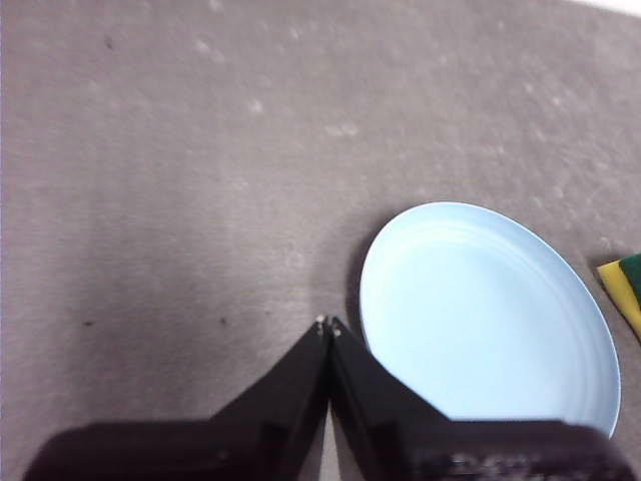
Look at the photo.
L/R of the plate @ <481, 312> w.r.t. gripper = right
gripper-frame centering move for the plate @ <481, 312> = right 12 centimeters, down 10 centimeters
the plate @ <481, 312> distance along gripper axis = 19 centimeters
